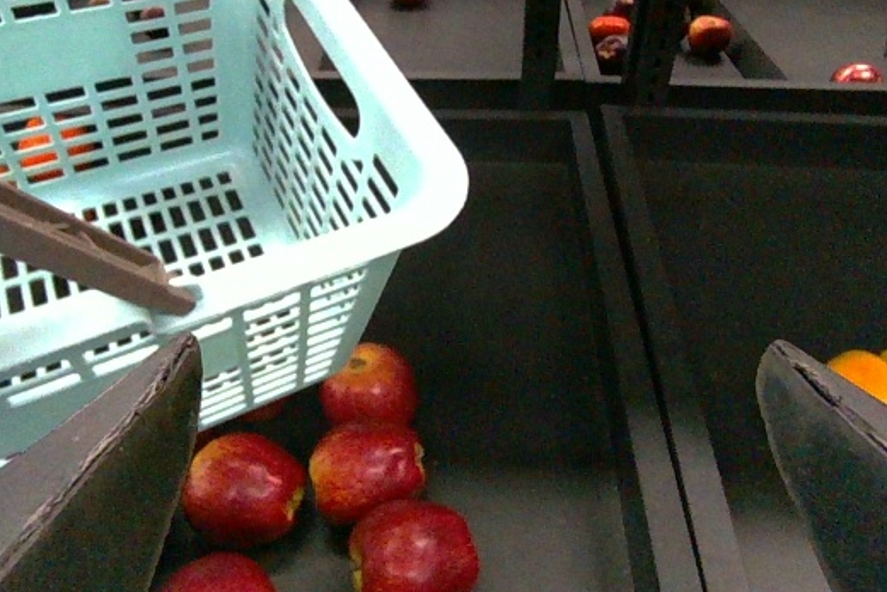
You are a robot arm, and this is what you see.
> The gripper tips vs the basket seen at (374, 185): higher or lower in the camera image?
In the camera image, the gripper tips appear lower than the basket seen at (374, 185).
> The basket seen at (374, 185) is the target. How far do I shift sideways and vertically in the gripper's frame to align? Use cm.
Shift 3.4 cm to the left and 9.1 cm down.
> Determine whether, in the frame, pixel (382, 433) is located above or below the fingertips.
Pixel (382, 433) appears below the fingertips in the frame.
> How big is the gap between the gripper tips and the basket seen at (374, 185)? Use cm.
The basket seen at (374, 185) is 24.6 cm away.
